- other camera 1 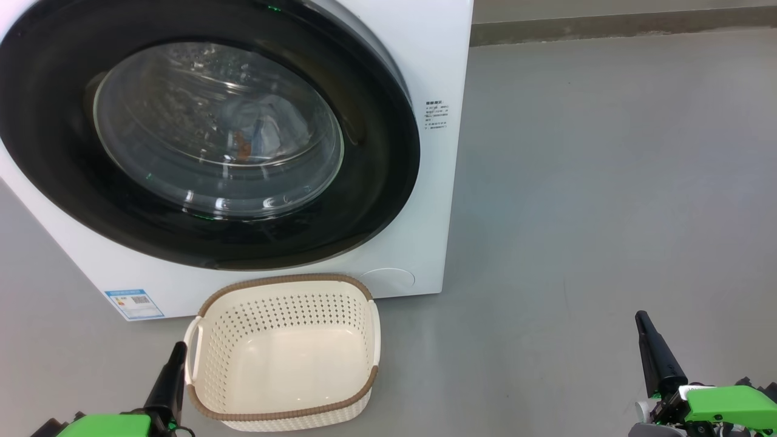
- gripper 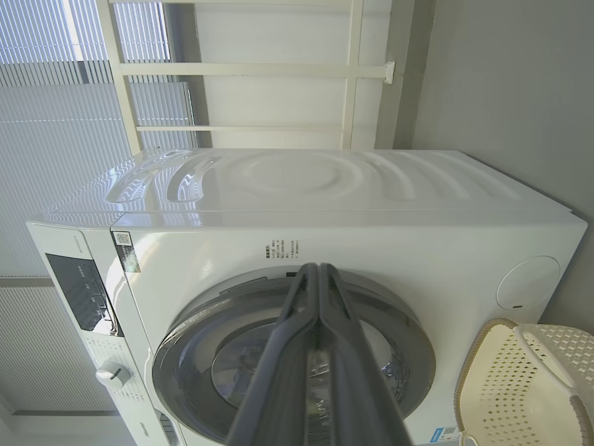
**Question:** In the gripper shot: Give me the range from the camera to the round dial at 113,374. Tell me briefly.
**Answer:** 52.3 cm from the camera.

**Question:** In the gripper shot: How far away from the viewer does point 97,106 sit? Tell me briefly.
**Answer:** It's roughly 130.9 cm from the lens.

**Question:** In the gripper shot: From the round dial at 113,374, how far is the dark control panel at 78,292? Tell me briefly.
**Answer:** Somewhere around 17.0 cm.

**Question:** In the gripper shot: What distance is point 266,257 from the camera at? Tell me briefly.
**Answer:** Looks like 42.7 cm.

